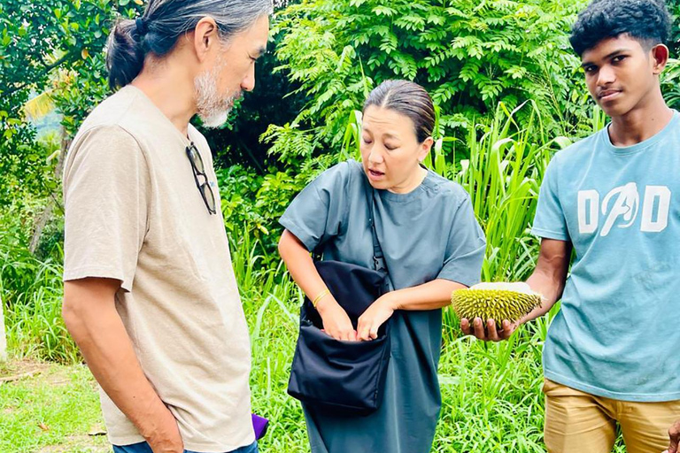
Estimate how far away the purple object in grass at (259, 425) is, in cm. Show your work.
Edge pixels: (254, 413), (258, 440)
Actual span ≈ 7.7 cm
Span in pixels = sqrt((258 - 254)^2 + (440 - 413)^2) = 27 px
Focal length ≈ 660 px
Distance = focal length * actual span / span in pixels = 660 * 7.7 / 27 = 188.2 cm
